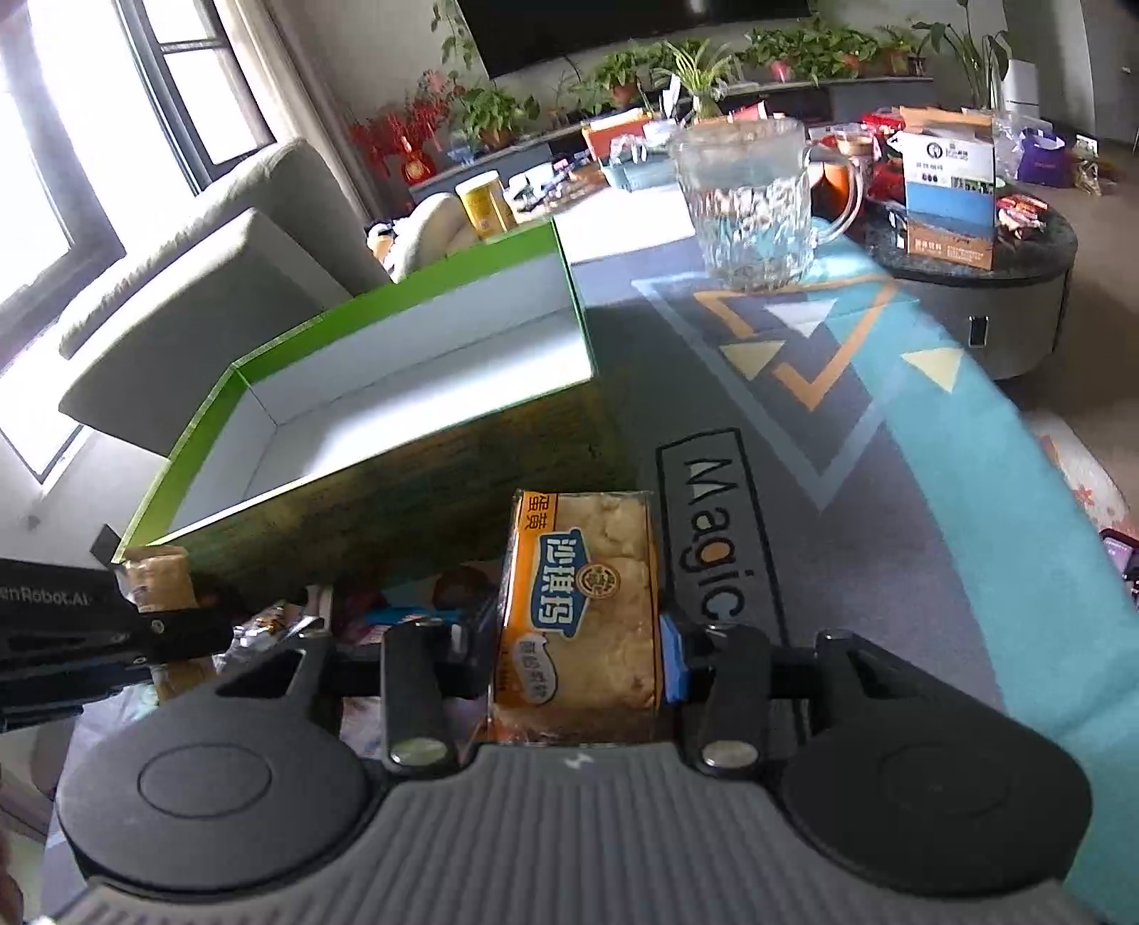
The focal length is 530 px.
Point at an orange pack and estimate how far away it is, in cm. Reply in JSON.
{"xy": [579, 644], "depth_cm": 11.4}
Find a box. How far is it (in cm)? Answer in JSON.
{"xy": [365, 435], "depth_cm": 33.0}
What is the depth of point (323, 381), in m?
0.375
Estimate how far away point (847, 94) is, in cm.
175.0
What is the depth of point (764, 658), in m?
0.080
